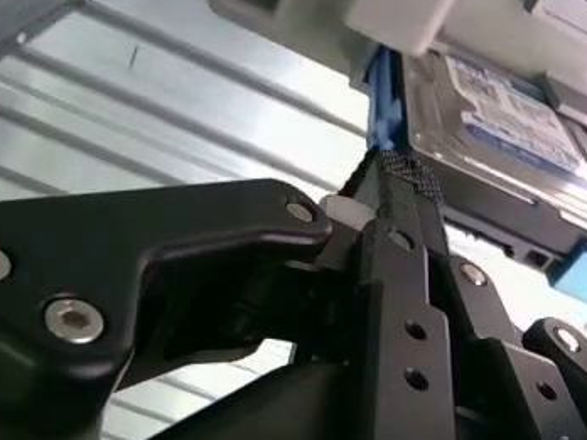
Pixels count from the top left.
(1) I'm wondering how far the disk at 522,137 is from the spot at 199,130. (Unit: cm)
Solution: 19
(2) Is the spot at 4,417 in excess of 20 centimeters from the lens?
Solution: no
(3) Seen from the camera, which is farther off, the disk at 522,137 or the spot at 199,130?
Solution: spot at 199,130
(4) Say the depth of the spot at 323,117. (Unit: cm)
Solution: 37
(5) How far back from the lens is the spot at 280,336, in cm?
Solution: 11
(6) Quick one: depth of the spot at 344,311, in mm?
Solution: 106
